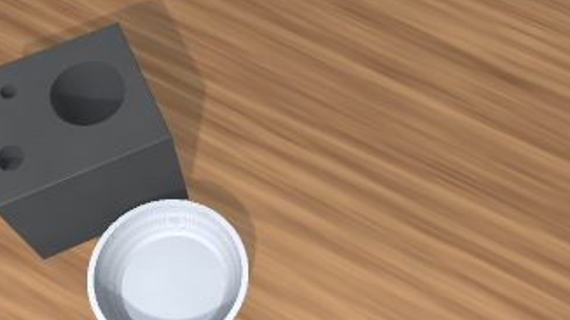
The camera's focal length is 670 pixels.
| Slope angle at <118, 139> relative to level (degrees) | 0° |
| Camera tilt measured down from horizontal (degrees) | 63° |
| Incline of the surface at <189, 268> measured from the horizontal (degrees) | 0° |
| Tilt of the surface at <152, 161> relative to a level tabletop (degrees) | 90° |
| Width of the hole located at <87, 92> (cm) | 3 cm |
